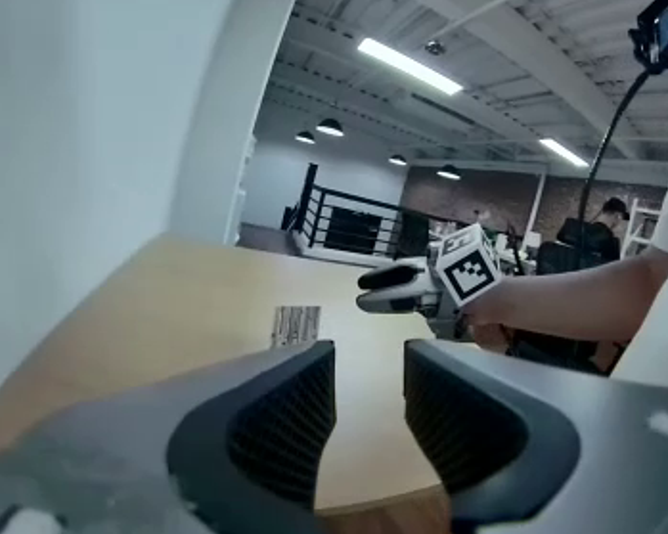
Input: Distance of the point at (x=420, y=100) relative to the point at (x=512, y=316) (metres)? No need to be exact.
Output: 4.05
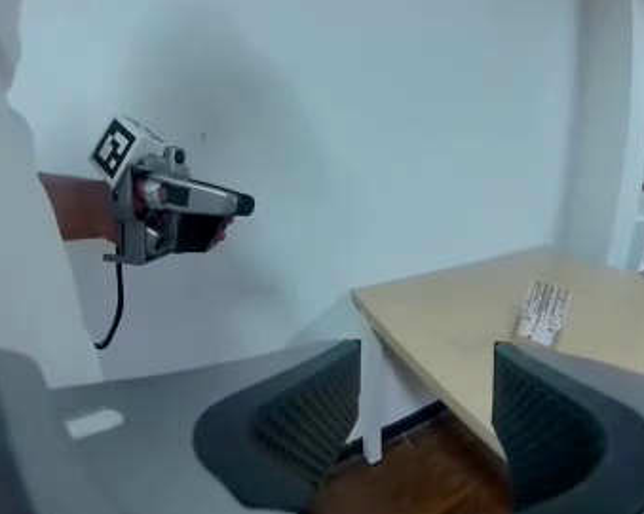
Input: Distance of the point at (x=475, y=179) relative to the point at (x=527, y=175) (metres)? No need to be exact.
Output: 0.32
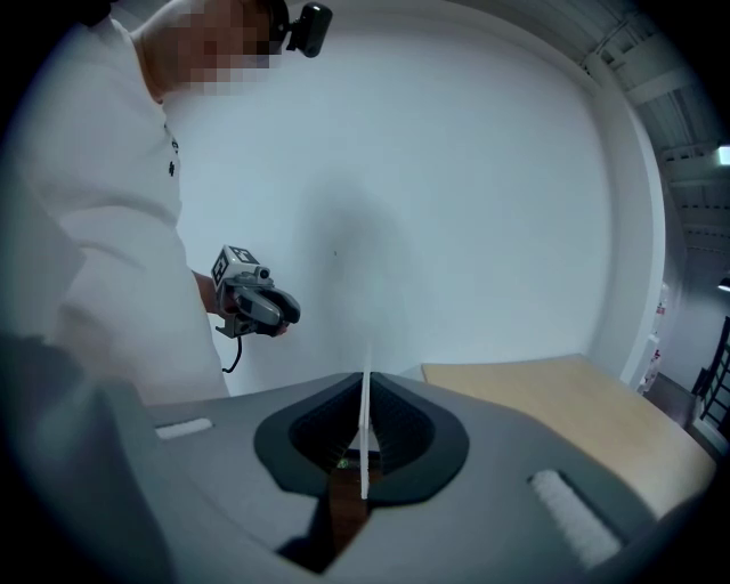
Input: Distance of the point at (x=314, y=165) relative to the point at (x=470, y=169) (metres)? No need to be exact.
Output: 0.56
